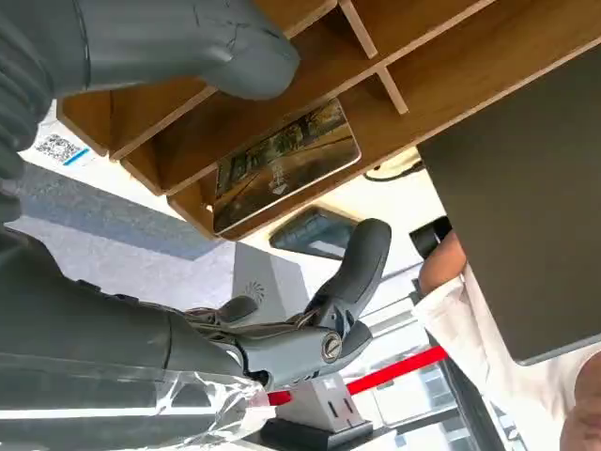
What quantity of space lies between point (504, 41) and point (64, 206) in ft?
5.017

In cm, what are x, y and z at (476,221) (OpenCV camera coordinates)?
(11.3, -0.3, 26.2)

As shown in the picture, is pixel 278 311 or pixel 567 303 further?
pixel 278 311

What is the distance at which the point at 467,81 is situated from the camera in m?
0.152

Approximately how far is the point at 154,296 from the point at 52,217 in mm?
943

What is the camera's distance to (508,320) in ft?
0.686

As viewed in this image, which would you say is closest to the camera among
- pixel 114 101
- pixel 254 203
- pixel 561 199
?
pixel 254 203

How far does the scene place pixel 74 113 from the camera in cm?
14.6

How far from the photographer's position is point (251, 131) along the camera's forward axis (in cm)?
15.7

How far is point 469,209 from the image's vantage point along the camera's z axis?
273 millimetres

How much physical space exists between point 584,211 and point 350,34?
0.165m

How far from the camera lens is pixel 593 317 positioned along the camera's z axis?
185 millimetres

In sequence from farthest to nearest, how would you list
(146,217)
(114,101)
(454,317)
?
(146,217) > (454,317) > (114,101)

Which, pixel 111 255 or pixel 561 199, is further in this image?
pixel 111 255

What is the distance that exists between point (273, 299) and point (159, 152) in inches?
45.40

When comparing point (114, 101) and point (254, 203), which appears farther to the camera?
point (114, 101)

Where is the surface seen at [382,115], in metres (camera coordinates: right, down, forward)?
(0.033, -0.044, 0.163)

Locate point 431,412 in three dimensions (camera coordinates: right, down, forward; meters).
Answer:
(1.116, 1.592, 3.440)

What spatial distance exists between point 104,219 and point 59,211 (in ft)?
0.517

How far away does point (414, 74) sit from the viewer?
0.535 feet

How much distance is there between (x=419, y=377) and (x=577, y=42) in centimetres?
382.9

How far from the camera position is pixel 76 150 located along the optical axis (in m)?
0.250

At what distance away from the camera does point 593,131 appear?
0.246 m
